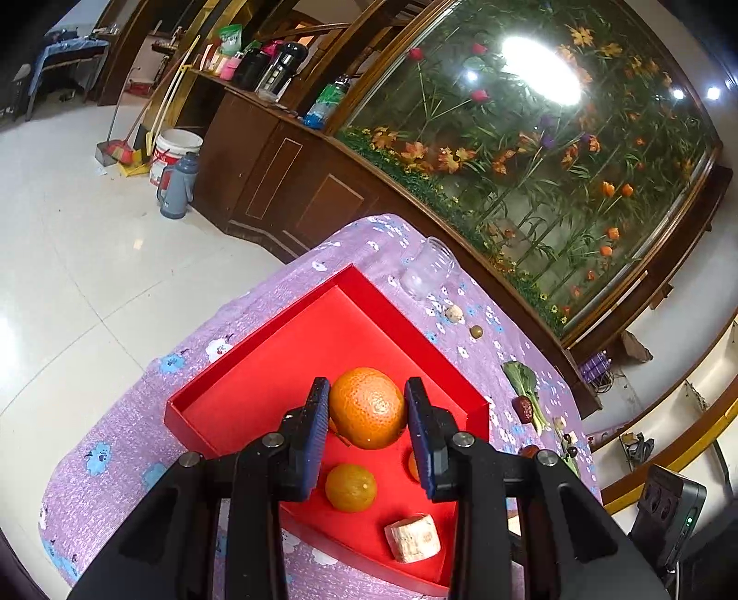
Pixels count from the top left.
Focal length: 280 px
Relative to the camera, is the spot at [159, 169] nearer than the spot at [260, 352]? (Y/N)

N

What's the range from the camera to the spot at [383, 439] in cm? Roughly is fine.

10

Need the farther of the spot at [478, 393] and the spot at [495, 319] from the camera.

spot at [495, 319]

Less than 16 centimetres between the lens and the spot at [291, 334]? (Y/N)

N

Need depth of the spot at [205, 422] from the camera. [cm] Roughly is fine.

14

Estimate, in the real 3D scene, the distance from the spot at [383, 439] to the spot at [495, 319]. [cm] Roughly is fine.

67

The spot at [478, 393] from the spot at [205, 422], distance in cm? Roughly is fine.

29

